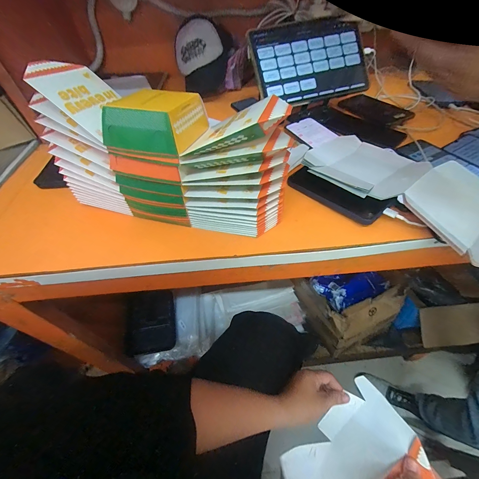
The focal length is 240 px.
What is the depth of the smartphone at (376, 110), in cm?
57.4
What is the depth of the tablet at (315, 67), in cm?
52.3
